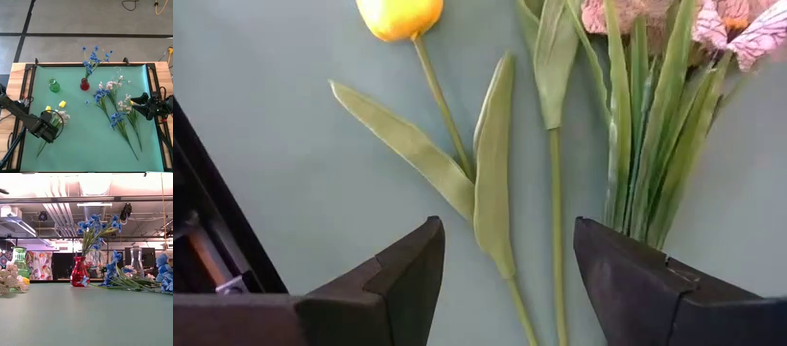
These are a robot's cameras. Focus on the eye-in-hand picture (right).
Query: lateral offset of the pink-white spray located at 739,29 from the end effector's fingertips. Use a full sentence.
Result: To be in line with the pink-white spray located at 739,29, the fingertips should slide 0.087 meters to the right.
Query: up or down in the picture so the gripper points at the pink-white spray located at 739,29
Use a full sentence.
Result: For pointing at the pink-white spray located at 739,29, the required shift in the wrist image is up.
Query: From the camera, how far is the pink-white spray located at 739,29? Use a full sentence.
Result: The depth at the pink-white spray located at 739,29 is 0.117 meters.
